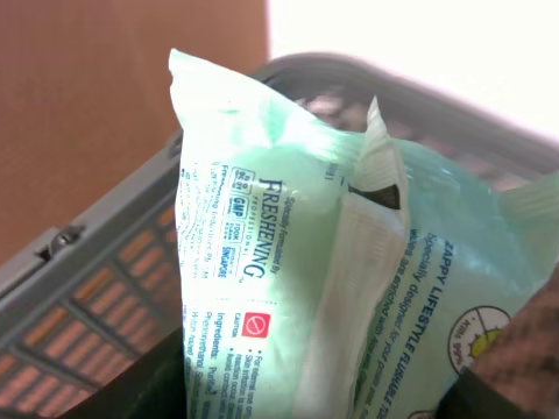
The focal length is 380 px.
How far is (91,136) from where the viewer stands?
40.2 cm

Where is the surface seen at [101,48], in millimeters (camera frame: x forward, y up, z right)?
(375, 158, -174)

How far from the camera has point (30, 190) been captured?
37.4cm

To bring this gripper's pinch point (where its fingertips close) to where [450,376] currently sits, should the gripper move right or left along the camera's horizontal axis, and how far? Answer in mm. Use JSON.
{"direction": "right", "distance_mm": 26}

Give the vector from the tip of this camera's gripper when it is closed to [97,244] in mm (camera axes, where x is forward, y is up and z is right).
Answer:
(150, 11, -119)

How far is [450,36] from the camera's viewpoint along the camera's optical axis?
36.9 centimetres

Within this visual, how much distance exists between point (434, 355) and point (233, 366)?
0.036 metres

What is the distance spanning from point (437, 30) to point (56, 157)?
1.322 ft

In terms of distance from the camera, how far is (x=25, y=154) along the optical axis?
358mm

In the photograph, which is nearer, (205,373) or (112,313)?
(205,373)

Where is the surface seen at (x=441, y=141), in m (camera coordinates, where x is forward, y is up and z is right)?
(0.317, 0.058, 0.139)

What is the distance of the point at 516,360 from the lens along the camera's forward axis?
0.268 meters

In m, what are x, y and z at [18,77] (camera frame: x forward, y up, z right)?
(0.328, 0.112, -0.222)

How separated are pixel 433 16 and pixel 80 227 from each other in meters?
0.368

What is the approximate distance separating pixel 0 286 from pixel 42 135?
19.8cm

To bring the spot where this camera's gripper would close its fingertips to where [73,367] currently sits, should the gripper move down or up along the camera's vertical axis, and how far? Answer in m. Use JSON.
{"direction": "down", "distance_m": 0.081}

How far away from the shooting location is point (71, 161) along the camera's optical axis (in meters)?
0.395

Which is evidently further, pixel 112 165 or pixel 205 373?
pixel 112 165

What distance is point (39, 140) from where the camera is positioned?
363 mm

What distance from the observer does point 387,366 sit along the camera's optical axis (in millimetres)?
67

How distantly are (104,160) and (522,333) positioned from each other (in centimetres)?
43.4

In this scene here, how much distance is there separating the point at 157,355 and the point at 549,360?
0.265 metres

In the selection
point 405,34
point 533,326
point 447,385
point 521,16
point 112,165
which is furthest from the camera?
point 112,165

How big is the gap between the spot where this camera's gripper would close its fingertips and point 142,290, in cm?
23.5

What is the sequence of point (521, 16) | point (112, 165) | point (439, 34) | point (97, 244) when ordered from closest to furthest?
1. point (97, 244)
2. point (521, 16)
3. point (439, 34)
4. point (112, 165)

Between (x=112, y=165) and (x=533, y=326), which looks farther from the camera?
(x=112, y=165)

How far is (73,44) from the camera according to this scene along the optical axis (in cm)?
35.4
